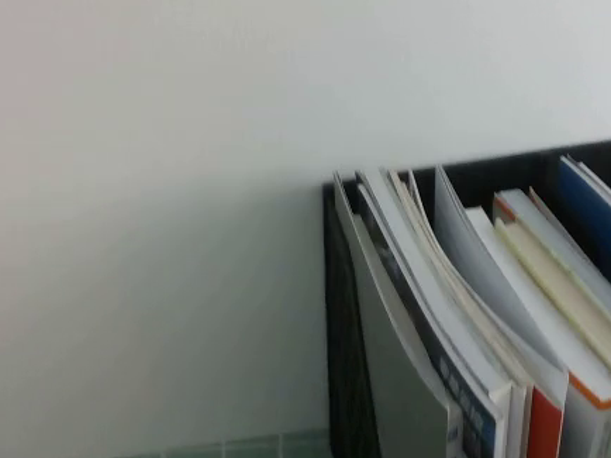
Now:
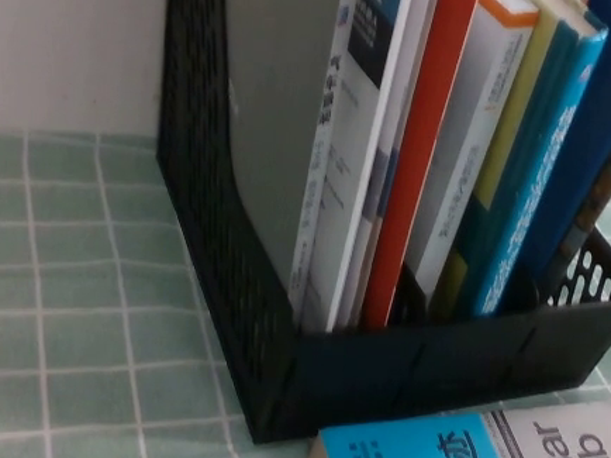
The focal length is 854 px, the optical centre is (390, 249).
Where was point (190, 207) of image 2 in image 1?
out of view
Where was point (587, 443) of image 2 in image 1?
out of view
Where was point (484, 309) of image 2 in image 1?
out of view
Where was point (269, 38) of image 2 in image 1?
[402, 417]
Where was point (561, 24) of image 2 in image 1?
out of view
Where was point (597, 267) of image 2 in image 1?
out of view
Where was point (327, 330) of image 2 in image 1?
out of view
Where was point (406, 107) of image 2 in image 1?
out of view
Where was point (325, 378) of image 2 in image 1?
out of view
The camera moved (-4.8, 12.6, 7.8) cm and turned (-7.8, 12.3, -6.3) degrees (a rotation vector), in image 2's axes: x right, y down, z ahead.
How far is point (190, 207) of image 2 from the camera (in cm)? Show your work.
In image 1: out of view, so can't triangulate
Depth by eye ≈ 59.2 cm
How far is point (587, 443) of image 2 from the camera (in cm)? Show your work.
In image 1: out of view, so can't triangulate
Depth by eye ≈ 55.4 cm
